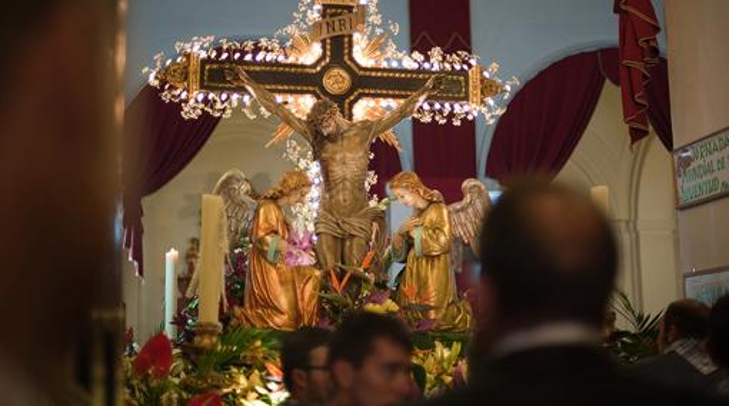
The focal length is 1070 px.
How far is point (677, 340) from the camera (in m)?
2.867
